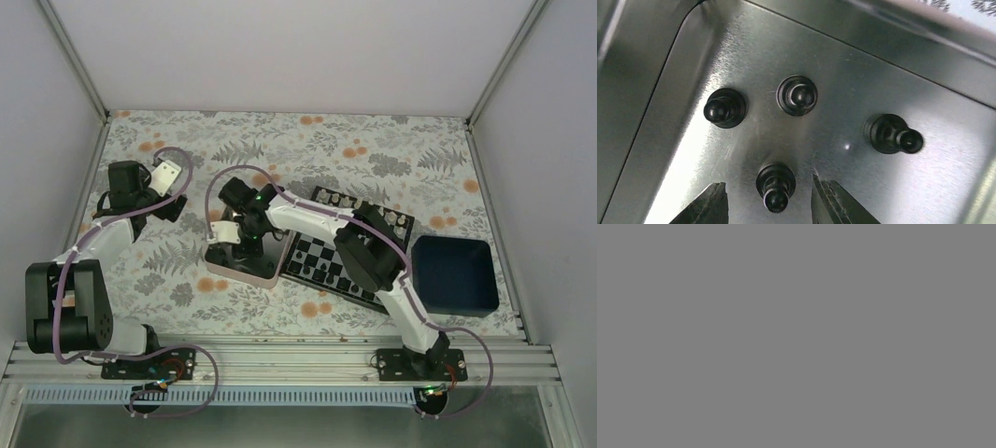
How far ahead along the tool axis is the tiny black pawn at (775, 185) from the TCP in centimeters?
=> ~0.6 centimeters.
